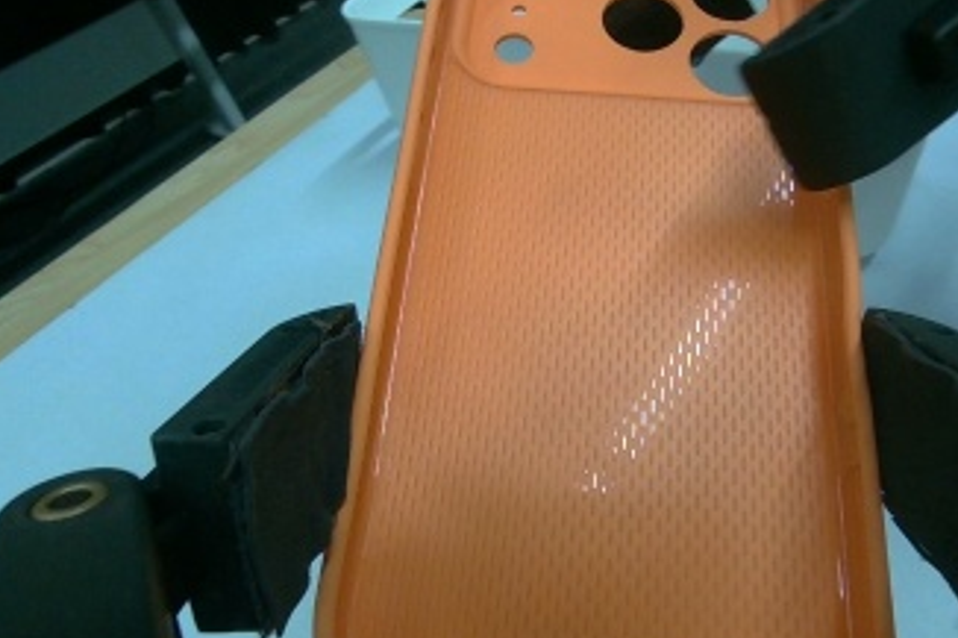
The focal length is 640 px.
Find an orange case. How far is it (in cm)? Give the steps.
Pixel: (609, 521)
Edges: (371, 323), (856, 323)
Span in the image = 856 − 371 = 485 px
Physical span ≈ 7.0 cm
Distance from the camera = focal length × physical span ÷ span in the image = 640 × 7.0 ÷ 485 = 9.2 cm
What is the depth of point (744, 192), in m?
0.104
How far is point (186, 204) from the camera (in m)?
0.442
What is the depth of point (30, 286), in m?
0.412
